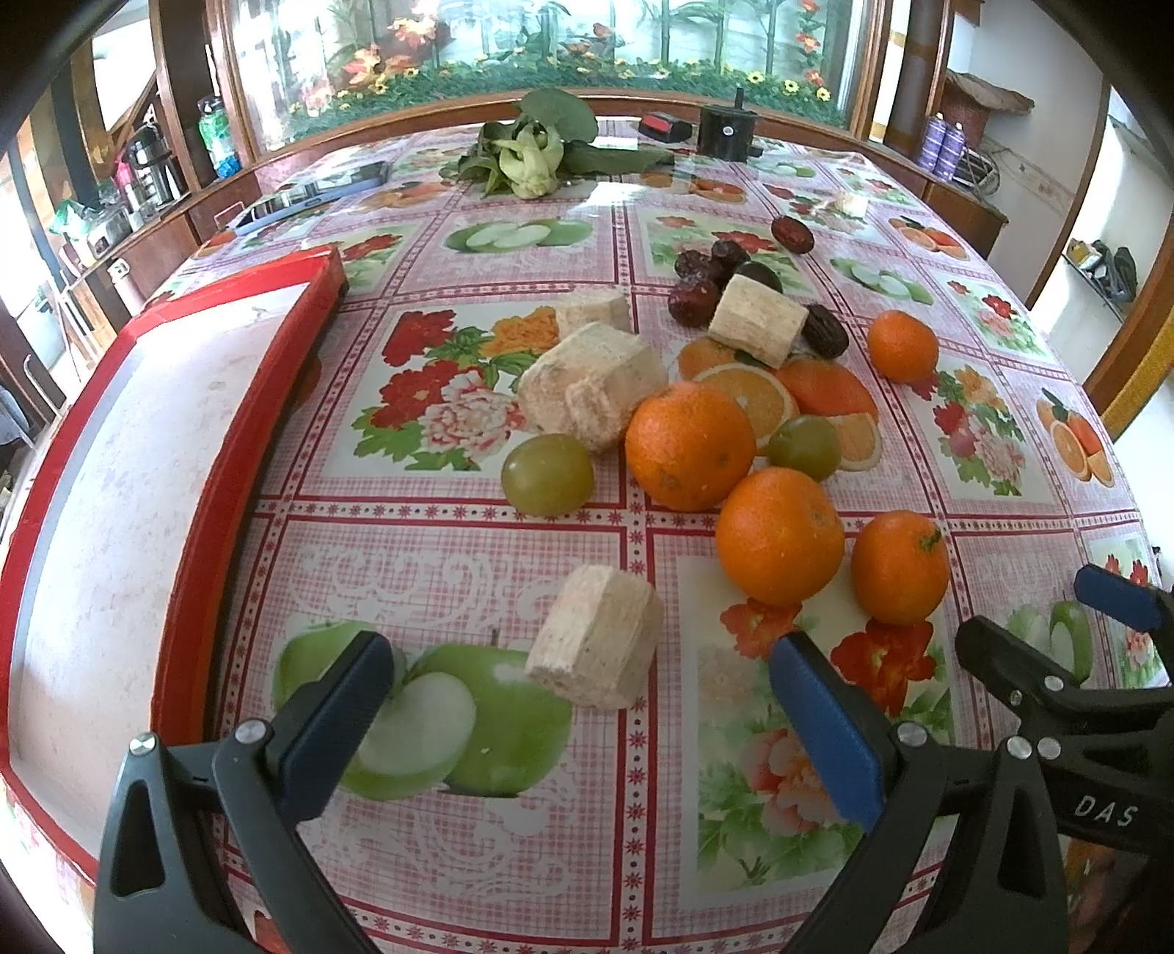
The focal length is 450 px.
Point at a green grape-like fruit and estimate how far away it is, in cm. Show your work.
Location: (547, 474)
Endpoints: (501, 484), (593, 467)
Span in the image = √((593 - 501)² + (484 - 467)²) = 94 px
True span ≈ 2.5 cm
Distance = focal length × true span / span in the image = 450 × 2.5 / 94 = 12.0 cm
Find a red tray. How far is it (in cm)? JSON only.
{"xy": [243, 456], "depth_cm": 11.9}
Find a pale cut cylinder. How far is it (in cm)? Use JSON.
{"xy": [755, 320], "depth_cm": 15.2}
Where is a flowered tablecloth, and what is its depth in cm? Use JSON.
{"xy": [470, 580], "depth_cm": 12.2}
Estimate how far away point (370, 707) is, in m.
0.091
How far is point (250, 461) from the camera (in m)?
0.124
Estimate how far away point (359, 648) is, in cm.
9.3
